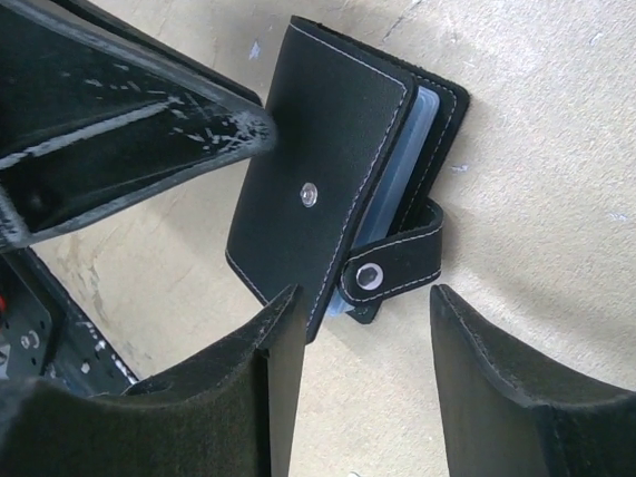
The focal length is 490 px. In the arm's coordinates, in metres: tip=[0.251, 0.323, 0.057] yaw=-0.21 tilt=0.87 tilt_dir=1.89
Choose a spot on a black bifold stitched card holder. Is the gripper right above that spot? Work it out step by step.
Black bifold stitched card holder: at (338, 218)
Where the gripper would land: (390, 283)
Gap right in the image ≈ -0.016 m
Gap up in the image ≈ 0.022 m
Image right, in the arm's axes = (cos(yaw), sin(yaw)) = (cos(-0.21), sin(-0.21)) = (0.978, -0.208)
Image up, in the arm's axes = (-sin(yaw), cos(yaw)) = (0.208, 0.978)
Move = gap right · image right + gap up · image up = -0.016 · (0.978, -0.208) + 0.022 · (0.208, 0.978) = (-0.011, 0.025) m
New position = tip + move = (0.251, 0.323) + (-0.011, 0.025) = (0.240, 0.348) m
Length of the move = √((-0.011)² + 0.025²) = 0.027 m
Lined up (within 0.02 m)? 0.027 ≥ 0.02, so no
